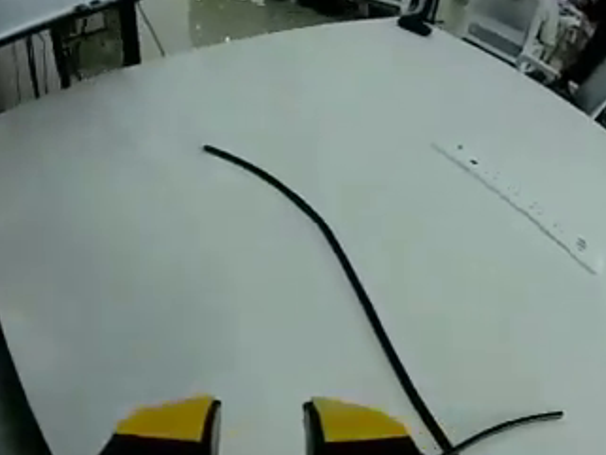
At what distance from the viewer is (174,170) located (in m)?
0.435

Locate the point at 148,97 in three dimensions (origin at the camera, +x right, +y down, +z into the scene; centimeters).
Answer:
(-22.9, -19.6, 54.3)

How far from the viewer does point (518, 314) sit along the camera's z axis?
1.184ft

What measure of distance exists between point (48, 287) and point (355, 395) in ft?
0.924

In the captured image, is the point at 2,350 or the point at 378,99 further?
the point at 378,99

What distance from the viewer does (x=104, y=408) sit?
24.6 centimetres

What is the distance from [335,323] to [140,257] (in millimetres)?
185

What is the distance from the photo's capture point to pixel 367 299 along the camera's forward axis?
34.7cm

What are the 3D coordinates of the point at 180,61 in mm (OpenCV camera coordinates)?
(-212, -295, 637)

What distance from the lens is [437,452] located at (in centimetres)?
26.0

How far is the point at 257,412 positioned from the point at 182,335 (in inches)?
3.44

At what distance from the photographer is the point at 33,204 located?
368mm

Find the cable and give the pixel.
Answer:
(365, 301)

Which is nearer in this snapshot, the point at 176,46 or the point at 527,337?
the point at 527,337

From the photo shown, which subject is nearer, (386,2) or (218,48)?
(218,48)

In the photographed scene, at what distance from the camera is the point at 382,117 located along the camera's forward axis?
0.578 m

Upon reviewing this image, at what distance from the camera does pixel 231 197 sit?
0.416m

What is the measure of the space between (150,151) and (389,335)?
342mm
